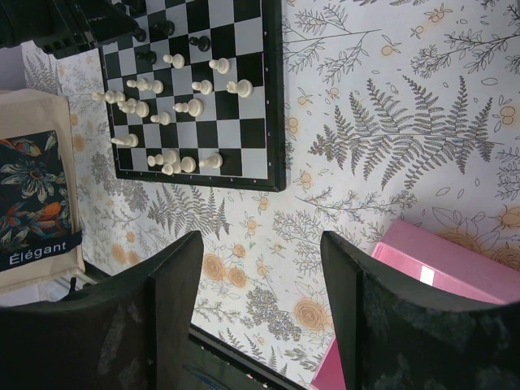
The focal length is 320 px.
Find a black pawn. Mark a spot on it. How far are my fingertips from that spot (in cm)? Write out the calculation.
Where the fingertips would meet: at (259, 240), depth ≈ 14.9 cm
Black pawn: at (203, 42), depth ≈ 34.3 cm
Forward = object depth − fingertip depth = 34.3 − 14.9 = 19.4 cm
Right of the fingertips ≈ -6.3 cm
Down from the fingertips ≈ -18.8 cm
Total distance = √(forward² + right² + down²) = √(19.4² + (-6.3)² + (-18.8)²) = 27.7 cm
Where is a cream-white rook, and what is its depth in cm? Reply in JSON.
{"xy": [131, 140], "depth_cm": 43.2}
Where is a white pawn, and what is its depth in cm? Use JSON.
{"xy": [205, 85], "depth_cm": 35.2}
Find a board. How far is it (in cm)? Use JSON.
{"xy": [239, 127], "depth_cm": 34.9}
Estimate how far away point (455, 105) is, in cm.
25.8
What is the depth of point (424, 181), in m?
0.282
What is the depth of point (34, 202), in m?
0.505
